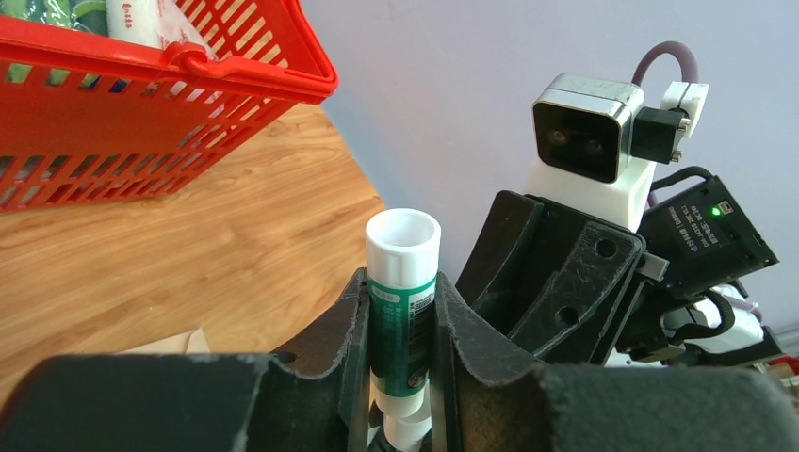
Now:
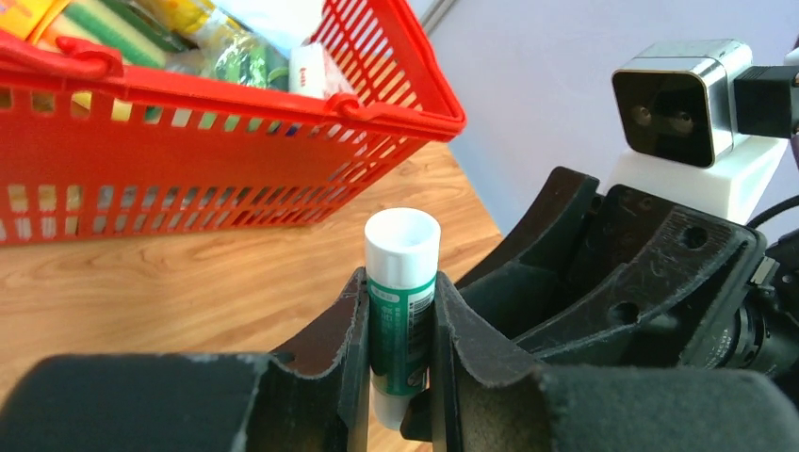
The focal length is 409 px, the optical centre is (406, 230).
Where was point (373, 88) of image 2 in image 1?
[228, 35]
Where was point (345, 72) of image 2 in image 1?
[190, 14]
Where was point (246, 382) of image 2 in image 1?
on the gripper
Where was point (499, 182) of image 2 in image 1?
[375, 142]
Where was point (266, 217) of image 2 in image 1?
[98, 190]
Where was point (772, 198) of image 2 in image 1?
hidden
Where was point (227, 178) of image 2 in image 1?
[28, 145]
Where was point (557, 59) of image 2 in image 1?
[429, 18]
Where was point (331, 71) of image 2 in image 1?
[168, 9]
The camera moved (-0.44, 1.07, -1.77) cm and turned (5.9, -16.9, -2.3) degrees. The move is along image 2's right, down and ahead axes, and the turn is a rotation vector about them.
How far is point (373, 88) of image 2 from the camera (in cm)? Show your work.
In image 1: (228, 35)
Lens distortion: small
Corrected for the turn = (228, 35) rotated by (-5.9, 16.9, 2.3) degrees = (369, 93)
Disparity in y = 93 - 88 = 5 px, too small to triangulate
Depth ≈ 46.3 cm
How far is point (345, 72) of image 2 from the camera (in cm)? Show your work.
In image 1: (190, 14)
Lens distortion: small
Corrected for the turn = (190, 14) rotated by (-5.9, 16.9, 2.3) degrees = (339, 78)
Disparity in x = 339 - 345 = -6 px, too small to triangulate
Depth ≈ 50.2 cm
